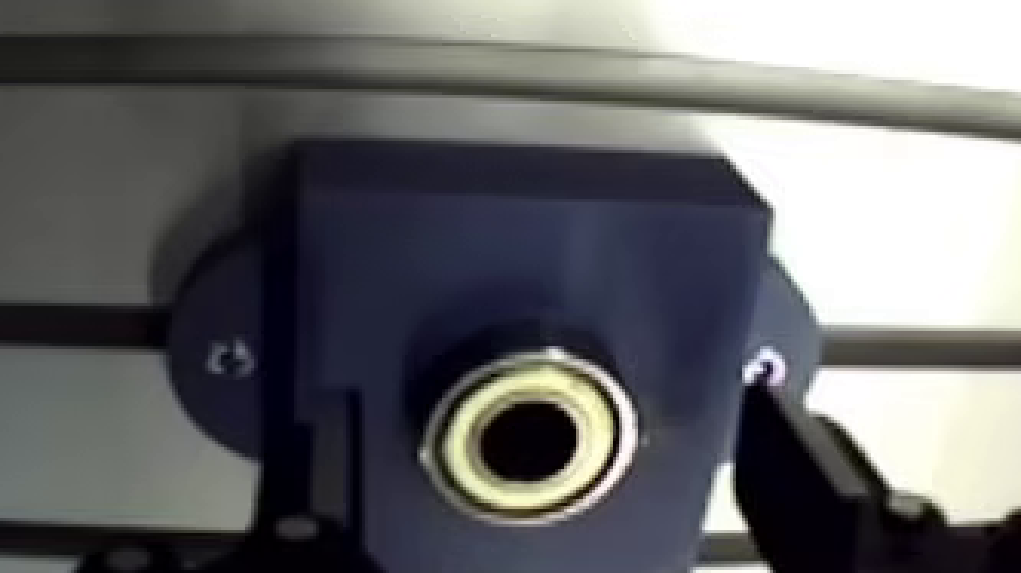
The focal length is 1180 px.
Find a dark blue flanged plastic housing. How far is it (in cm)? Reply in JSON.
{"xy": [513, 240], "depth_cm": 17.8}
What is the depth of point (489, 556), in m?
0.203
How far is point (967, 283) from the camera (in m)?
0.210
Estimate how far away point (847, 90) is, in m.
0.200
